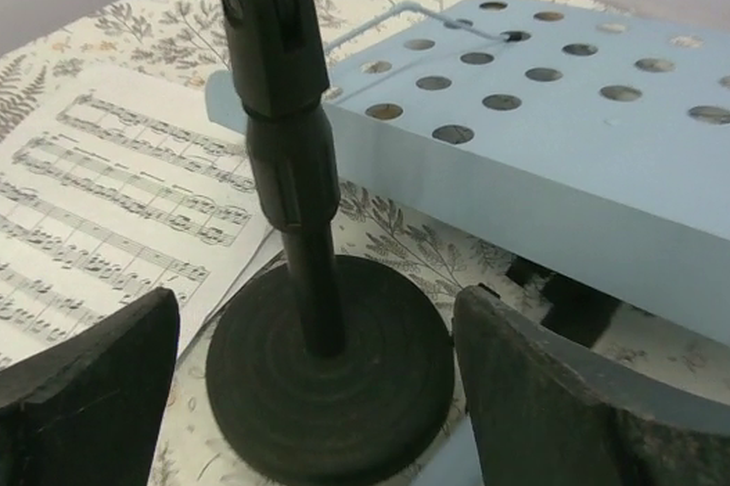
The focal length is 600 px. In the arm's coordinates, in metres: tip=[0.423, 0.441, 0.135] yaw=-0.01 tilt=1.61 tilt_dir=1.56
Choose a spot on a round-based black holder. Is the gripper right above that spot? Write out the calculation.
Round-based black holder: at (330, 421)
Where the gripper would land: (345, 460)
Error right in the image ~ -0.005 m
Error up in the image ~ 0.014 m
Image right, in the arm's axes = (cos(yaw), sin(yaw)) = (cos(-0.01), sin(-0.01)) = (1.000, -0.010)
Image up, in the arm's axes = (-sin(yaw), cos(yaw)) = (0.010, 1.000)
Move = error right * image right + error up * image up = -0.005 * (1.000, -0.010) + 0.014 * (0.010, 1.000) = (-0.005, 0.014) m
Goal = tip + move = (0.423, 0.441) + (-0.005, 0.014) = (0.418, 0.455) m
Length of the move = sqrt((-0.005)**2 + 0.014**2) = 0.015 m
Lined up (within 0.02 m)? 0.015 < 0.02, so yes
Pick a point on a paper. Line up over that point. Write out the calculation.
Paper: at (101, 212)
Where the gripper would land: (345, 460)
Error right in the image ~ -0.138 m
Error up in the image ~ 0.150 m
Image right, in the arm's axes = (cos(yaw), sin(yaw)) = (cos(-0.01), sin(-0.01)) = (1.000, -0.010)
Image up, in the arm's axes = (-sin(yaw), cos(yaw)) = (0.010, 1.000)
Move = error right * image right + error up * image up = -0.138 * (1.000, -0.010) + 0.150 * (0.010, 1.000) = (-0.137, 0.151) m
Goal = tip + move = (0.423, 0.441) + (-0.137, 0.151) = (0.286, 0.592) m
Length of the move = sqrt((-0.137)**2 + 0.151**2) = 0.204 m
Lined up to begin with (within 0.02 m)? 0.204 >= 0.02, so no
